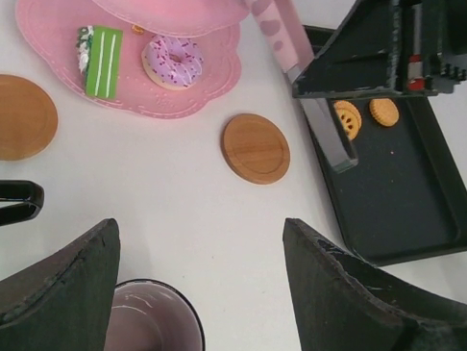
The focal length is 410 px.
Going to the pink donut after the green striped pastry, would the gripper head right or left?
right
After releasing the pink donut, which way in the camera image should the wrist move to get to the green striped pastry, right or left?
left
